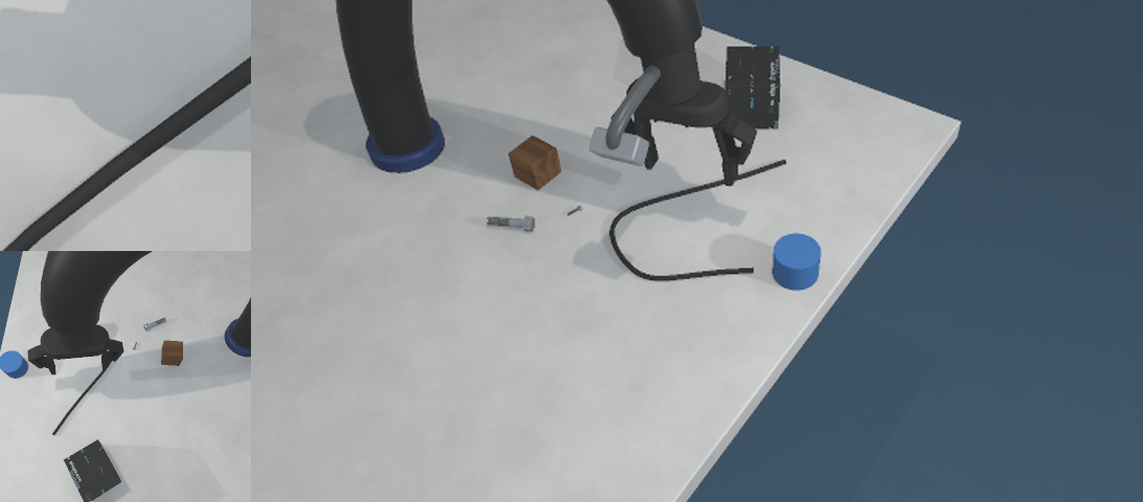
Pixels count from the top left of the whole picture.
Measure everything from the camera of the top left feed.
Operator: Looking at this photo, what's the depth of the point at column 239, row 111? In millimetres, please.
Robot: 188 mm
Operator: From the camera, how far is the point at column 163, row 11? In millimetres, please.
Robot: 172 mm
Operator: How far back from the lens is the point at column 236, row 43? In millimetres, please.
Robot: 175 mm
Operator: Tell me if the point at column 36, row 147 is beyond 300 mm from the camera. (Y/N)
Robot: N
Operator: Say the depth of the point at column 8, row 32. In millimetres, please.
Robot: 182 mm
